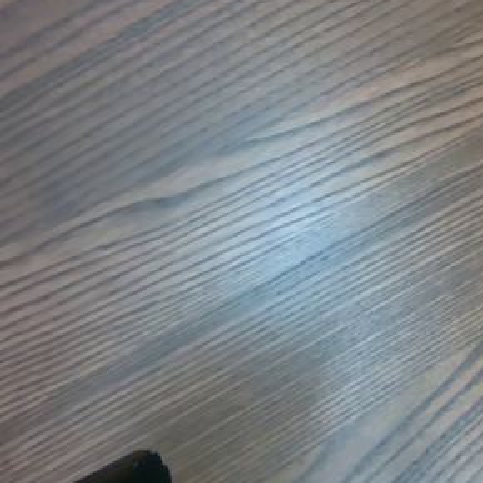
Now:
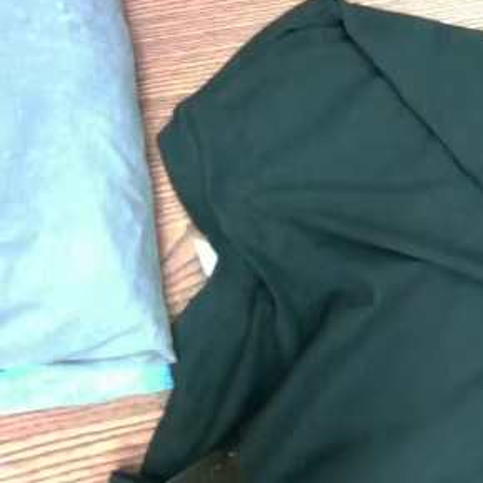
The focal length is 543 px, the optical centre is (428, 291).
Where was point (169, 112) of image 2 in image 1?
out of view
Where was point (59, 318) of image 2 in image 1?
out of view
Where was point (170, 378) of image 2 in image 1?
out of view
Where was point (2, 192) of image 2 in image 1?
out of view
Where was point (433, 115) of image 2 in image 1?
out of view
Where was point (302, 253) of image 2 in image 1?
out of view
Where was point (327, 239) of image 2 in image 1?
out of view
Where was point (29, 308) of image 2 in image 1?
out of view
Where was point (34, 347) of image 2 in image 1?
out of view
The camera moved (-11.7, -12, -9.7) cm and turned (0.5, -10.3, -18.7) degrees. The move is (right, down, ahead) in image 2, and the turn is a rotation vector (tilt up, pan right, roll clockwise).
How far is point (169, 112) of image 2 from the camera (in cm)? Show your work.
In image 1: out of view, so can't triangulate
Depth by eye ≈ 37.4 cm
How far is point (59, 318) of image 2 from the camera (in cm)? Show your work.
In image 1: out of view, so can't triangulate
Depth by eye ≈ 30.3 cm
